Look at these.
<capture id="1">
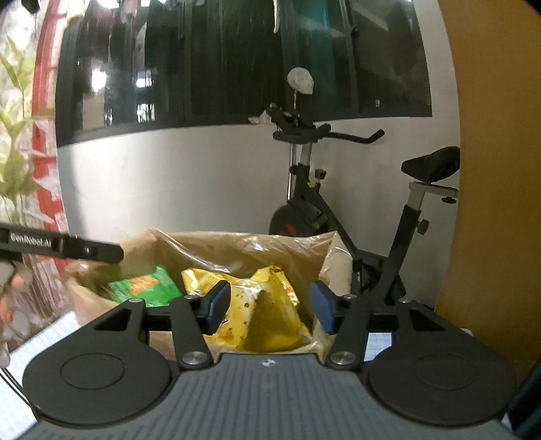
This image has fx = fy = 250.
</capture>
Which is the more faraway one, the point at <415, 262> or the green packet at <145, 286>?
The point at <415, 262>.

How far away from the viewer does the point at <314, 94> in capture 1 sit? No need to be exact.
Roughly 154 cm.

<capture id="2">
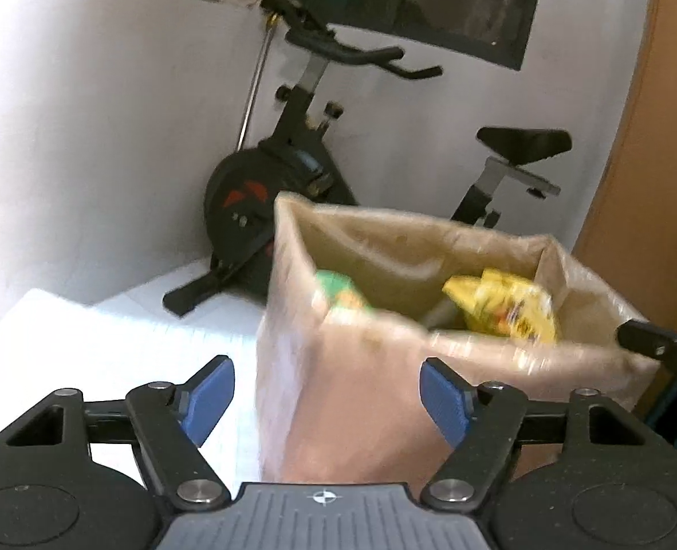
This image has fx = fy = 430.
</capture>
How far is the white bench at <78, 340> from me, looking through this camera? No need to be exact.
Roughly 45 cm.

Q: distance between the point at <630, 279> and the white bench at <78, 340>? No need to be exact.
Roughly 85 cm.

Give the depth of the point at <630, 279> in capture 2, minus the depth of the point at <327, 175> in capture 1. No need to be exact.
-82 cm.

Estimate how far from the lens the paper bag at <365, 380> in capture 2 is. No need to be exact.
Roughly 21 cm.

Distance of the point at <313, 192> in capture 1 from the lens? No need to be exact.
Roughly 117 cm.

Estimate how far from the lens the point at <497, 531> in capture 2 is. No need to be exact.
Roughly 5 cm.

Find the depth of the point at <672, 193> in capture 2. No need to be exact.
Roughly 55 cm.

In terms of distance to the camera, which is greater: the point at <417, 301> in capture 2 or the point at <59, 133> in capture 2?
The point at <59, 133> in capture 2.

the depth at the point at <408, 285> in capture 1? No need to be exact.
Roughly 109 cm.

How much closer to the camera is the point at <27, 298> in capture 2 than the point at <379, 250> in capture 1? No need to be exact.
76 cm.

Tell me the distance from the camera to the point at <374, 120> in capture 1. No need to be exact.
Roughly 110 cm.

